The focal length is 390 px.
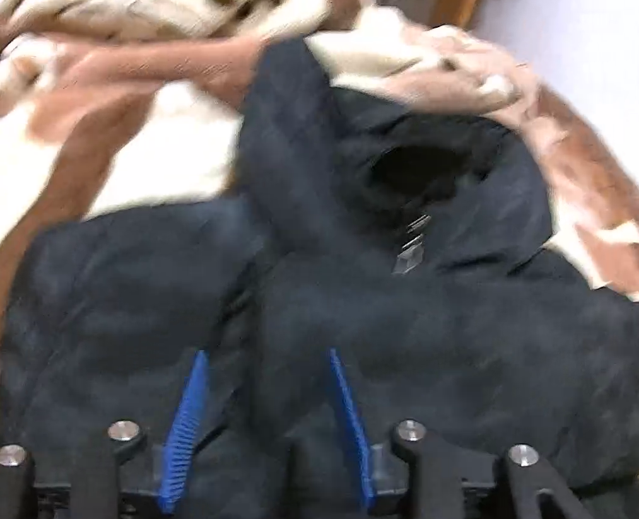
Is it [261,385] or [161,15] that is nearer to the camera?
[261,385]

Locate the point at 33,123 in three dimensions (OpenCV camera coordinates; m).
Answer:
(-0.278, -0.136, 0.289)

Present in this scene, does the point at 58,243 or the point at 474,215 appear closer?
the point at 58,243

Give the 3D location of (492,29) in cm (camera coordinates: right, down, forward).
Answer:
(119.4, -147.5, 204.5)

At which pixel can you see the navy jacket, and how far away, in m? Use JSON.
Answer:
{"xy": [334, 301], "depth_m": 0.196}

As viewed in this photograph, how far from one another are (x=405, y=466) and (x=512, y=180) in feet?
1.017

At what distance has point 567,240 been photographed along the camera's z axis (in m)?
0.428

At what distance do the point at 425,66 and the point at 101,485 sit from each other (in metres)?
0.553

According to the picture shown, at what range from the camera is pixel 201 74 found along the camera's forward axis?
1.308ft

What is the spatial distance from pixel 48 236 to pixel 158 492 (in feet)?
0.600

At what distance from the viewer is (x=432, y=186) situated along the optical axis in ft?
0.943

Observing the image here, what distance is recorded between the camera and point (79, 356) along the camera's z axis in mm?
149

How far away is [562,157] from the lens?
0.609 meters

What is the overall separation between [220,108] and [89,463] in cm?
38.4

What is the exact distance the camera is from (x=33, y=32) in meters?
0.351

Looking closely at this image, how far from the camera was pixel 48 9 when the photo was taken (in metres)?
0.343

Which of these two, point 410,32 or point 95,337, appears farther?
point 410,32

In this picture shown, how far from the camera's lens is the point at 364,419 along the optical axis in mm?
87
